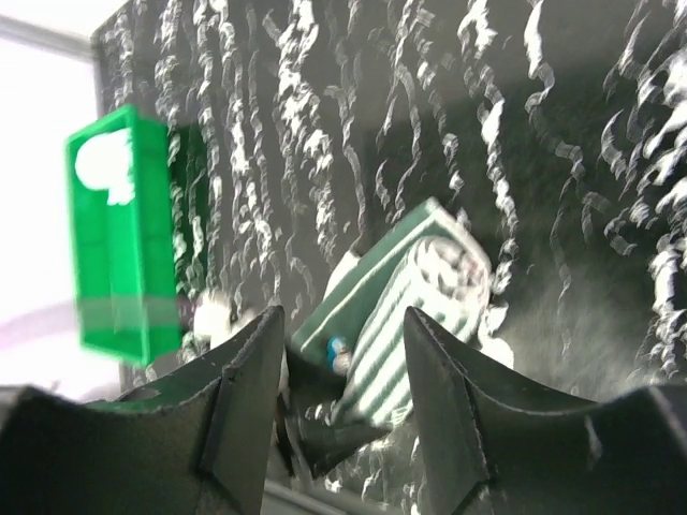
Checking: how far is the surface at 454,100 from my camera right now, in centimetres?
The distance between the lens and the surface at 454,100 is 35.5 cm.
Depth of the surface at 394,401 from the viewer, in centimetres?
The surface at 394,401 has a depth from the camera of 33.0 cm.
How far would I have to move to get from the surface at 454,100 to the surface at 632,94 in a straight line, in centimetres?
Measured point to point, the surface at 454,100 and the surface at 632,94 are 12.9 cm apart.
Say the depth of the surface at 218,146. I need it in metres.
The camera sees the surface at 218,146 at a depth of 0.556 m.
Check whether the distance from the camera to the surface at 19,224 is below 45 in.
Yes
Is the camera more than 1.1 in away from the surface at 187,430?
Yes
